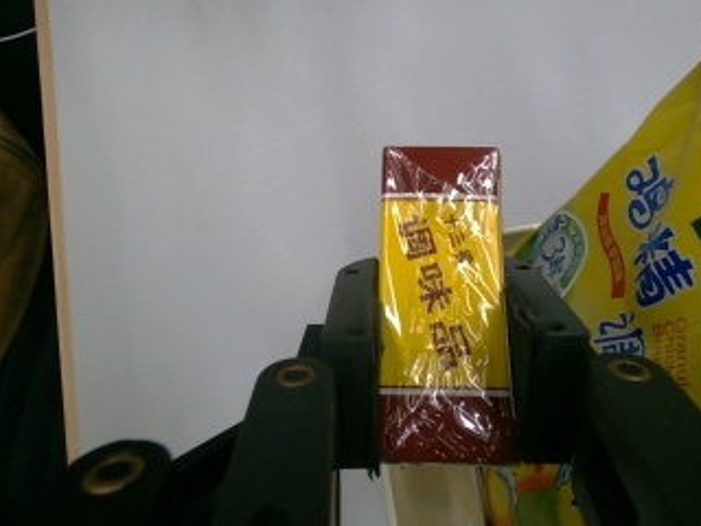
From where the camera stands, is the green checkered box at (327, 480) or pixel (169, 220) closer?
green checkered box not visible

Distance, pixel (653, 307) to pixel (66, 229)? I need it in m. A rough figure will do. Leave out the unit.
0.29

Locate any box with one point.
(443, 305)

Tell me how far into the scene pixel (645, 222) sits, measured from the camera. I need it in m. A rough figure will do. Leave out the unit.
0.14

